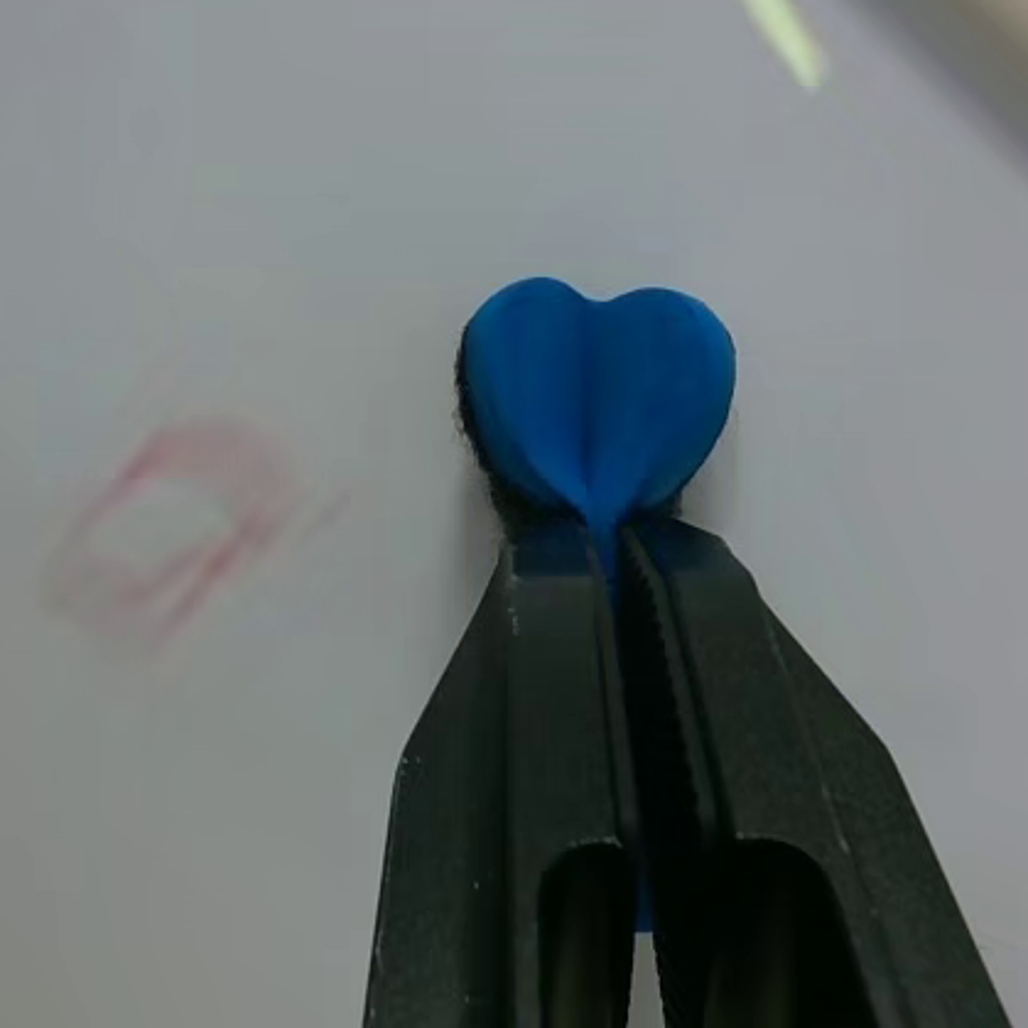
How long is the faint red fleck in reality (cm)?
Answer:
3.2cm
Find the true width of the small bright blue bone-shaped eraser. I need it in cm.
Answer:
2.8cm
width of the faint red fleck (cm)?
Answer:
1.8cm
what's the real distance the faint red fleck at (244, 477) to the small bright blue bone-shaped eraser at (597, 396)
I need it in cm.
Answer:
4.5cm
